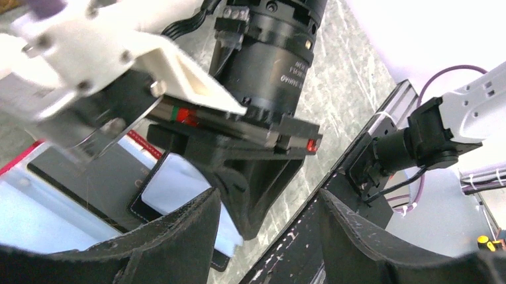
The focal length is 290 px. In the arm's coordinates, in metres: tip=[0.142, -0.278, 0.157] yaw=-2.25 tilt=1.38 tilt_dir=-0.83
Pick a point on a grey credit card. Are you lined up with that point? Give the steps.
Grey credit card: at (100, 185)
Where the gripper would land, going straight down: (176, 232)
Error right in the image ≈ -0.065 m
Error up in the image ≈ 0.028 m
Image right, in the arm's axes = (cos(yaw), sin(yaw)) = (cos(-2.25), sin(-2.25)) = (-0.628, -0.778)
Image up, in the arm's axes = (-sin(yaw), cos(yaw)) = (0.778, -0.628)
Move = error right * image right + error up * image up = -0.065 * (-0.628, -0.778) + 0.028 * (0.778, -0.628) = (0.063, 0.033) m
Target = tip + move = (0.142, -0.278) + (0.063, 0.033) = (0.205, -0.245) m
Length of the move = sqrt(0.063^2 + 0.033^2) = 0.071 m
Lined up (within 0.02 m)? 0.071 >= 0.02, so no
